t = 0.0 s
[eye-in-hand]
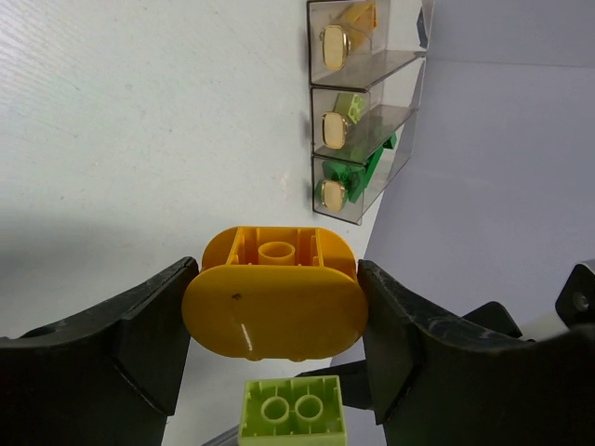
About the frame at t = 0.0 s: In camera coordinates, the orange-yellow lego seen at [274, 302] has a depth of 11 centimeters.
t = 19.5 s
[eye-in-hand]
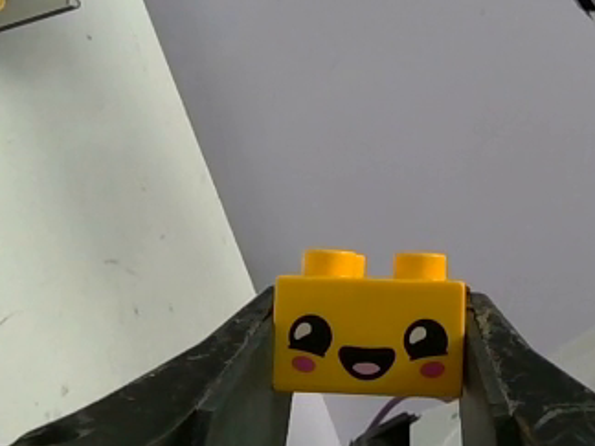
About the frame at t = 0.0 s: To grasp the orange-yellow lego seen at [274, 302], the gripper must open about 6 centimeters.
